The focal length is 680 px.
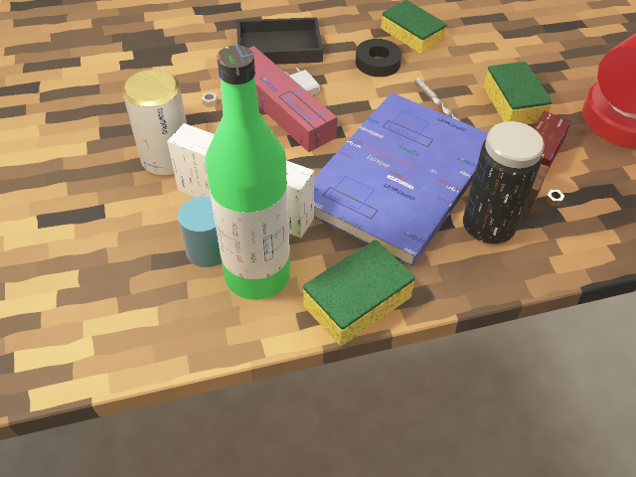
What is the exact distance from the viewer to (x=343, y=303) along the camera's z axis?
725 millimetres

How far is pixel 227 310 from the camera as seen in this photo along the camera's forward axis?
0.766 m

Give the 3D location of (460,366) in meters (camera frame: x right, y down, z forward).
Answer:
(0.326, 0.292, 1.551)

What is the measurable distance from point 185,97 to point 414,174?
0.355 metres

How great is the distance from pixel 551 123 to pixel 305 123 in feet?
1.095

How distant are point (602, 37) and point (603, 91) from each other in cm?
24.0

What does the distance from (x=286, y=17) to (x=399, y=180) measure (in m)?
0.413

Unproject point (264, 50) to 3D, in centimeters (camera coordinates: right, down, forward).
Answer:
(-8.1, -28.9, 105.9)

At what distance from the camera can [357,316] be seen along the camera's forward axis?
715 millimetres

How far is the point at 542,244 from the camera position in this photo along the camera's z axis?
82.8cm

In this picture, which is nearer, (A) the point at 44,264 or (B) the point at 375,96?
(A) the point at 44,264

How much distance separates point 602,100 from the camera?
3.109ft

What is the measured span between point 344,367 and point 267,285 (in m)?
0.834

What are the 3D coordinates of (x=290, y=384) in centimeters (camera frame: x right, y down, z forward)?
(-6.0, 32.3, 152.3)

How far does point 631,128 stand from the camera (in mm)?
913

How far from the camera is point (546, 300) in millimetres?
779

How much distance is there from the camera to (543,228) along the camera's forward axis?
845 mm

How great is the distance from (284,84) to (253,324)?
1.197 feet

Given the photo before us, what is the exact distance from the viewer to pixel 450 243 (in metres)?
0.828
